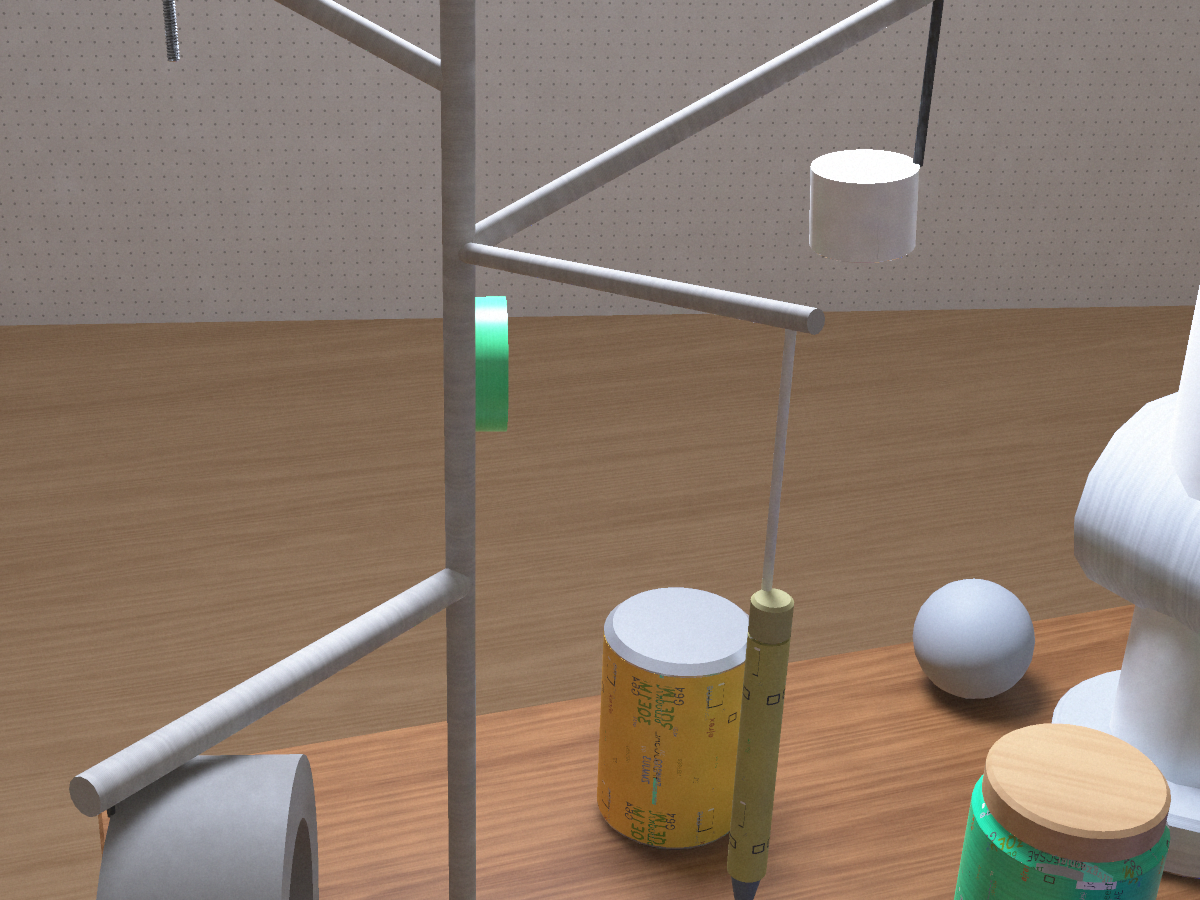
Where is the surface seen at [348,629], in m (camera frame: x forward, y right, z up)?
(0.528, -0.080, -0.057)

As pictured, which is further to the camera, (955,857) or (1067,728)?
(955,857)

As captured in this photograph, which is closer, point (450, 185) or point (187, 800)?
point (187, 800)

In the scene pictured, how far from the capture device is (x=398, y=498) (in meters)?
2.60

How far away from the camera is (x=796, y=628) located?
231.2cm

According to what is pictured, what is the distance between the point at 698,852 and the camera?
0.81 meters

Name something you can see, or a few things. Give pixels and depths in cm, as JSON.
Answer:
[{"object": "jar", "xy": [1065, 819], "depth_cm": 61.3}, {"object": "ball", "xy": [973, 638], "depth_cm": 89.3}]

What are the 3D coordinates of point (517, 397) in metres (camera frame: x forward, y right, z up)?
(2.946, -0.147, 0.094)

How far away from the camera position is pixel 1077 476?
9.018 ft

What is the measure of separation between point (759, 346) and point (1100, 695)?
7.652 feet

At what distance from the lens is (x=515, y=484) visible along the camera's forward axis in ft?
8.72

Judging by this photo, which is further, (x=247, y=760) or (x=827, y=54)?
(x=827, y=54)

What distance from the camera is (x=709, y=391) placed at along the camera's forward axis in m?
3.00

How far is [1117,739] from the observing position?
65.7 cm

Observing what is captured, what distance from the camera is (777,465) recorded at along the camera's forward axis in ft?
1.43

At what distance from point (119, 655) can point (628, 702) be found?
1.57 meters

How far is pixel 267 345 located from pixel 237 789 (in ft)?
8.91

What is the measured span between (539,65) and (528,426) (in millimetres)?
700
